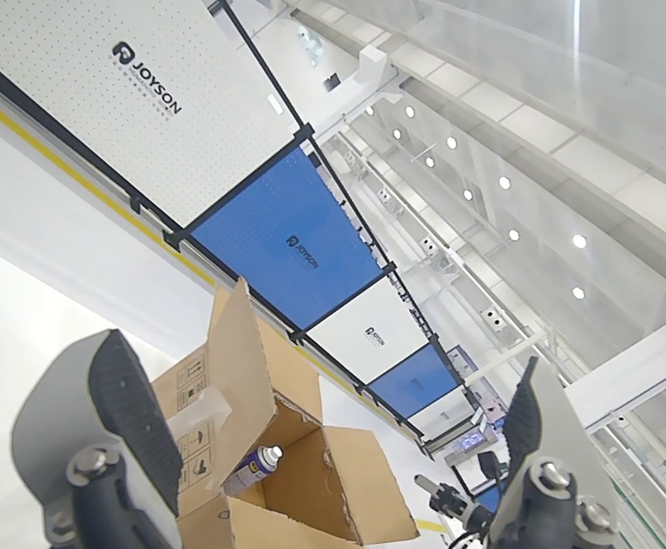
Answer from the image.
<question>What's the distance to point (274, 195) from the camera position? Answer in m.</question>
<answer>2.833 m.</answer>
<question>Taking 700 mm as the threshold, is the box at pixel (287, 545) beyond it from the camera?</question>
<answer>No.</answer>
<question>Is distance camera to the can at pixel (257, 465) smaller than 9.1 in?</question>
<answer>No.</answer>
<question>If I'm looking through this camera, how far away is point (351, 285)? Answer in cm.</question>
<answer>360.3 cm.</answer>
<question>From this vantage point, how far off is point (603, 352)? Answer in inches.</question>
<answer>325.5 in.</answer>
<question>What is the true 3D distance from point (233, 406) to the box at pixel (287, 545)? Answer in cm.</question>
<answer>16.0 cm.</answer>
